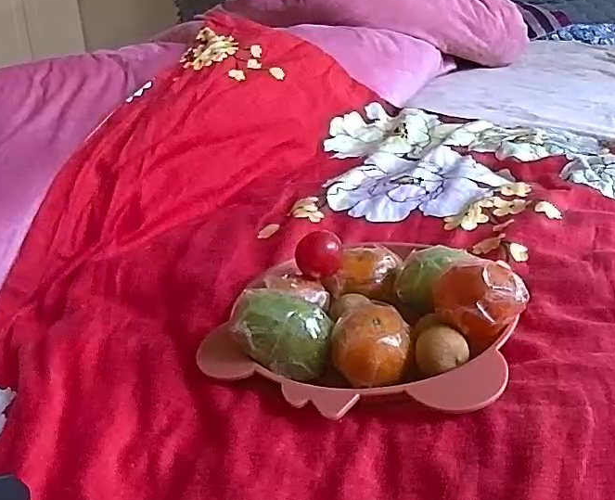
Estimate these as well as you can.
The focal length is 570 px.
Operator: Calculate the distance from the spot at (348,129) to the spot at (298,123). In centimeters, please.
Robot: I'd say 6.8 centimeters.
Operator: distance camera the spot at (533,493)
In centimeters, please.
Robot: Maybe 18.1 centimeters.
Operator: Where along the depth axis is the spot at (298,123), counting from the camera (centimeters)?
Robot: 57.6 centimeters, roughly.
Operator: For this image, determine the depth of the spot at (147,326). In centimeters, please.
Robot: 35.8 centimeters from the camera.
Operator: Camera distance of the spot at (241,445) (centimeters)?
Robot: Roughly 24.1 centimeters from the viewpoint.
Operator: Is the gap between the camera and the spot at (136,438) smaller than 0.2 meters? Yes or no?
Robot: no
